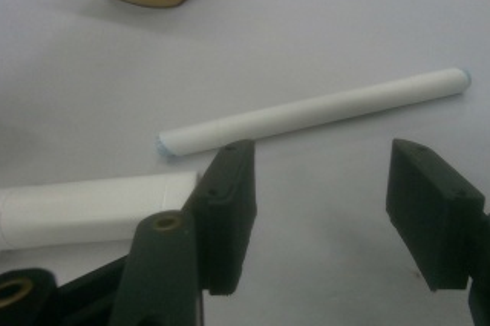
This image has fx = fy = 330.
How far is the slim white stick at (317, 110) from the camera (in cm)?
14.8
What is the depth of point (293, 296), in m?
0.116
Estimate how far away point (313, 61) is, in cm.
18.4
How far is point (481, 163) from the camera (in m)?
0.139
